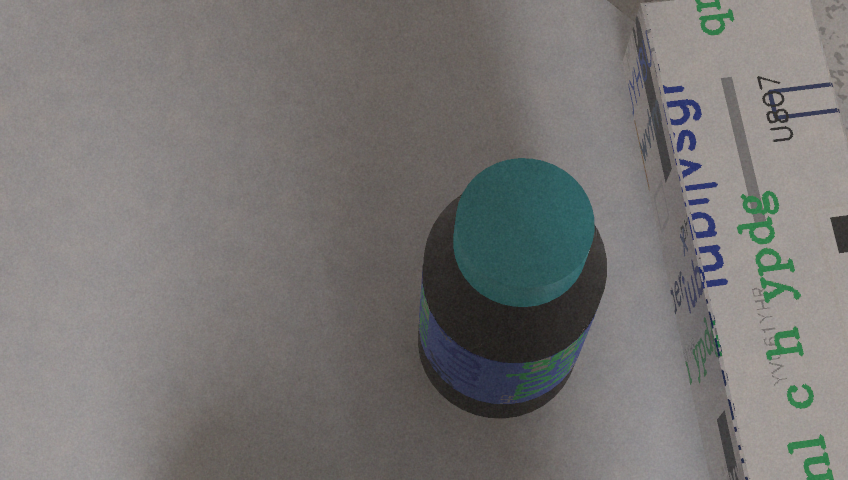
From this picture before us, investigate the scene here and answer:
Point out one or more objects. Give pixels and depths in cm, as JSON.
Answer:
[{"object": "bottle", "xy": [510, 288], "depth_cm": 34.3}]

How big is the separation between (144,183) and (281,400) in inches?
2.86

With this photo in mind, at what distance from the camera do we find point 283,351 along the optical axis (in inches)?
16.76

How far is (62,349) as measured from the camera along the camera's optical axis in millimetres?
424

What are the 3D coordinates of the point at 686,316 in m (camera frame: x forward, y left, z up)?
(0.419, -0.068, -0.020)

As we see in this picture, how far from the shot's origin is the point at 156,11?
1.510ft

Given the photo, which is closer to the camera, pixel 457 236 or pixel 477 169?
pixel 457 236

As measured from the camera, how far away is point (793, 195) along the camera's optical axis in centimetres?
40.5

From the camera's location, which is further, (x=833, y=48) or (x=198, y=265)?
(x=833, y=48)

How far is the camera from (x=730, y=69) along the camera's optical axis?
41.7 cm

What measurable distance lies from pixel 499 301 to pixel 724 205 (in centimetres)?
8.1

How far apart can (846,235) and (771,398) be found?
4.7 centimetres

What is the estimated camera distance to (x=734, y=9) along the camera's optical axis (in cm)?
42.4

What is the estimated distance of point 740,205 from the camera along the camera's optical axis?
0.404 meters

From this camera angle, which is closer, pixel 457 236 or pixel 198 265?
pixel 457 236

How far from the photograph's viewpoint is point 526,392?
1.307 feet

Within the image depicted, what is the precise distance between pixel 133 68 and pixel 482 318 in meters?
0.149

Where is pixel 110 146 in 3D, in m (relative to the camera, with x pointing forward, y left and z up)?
(0.445, 0.087, 0.026)
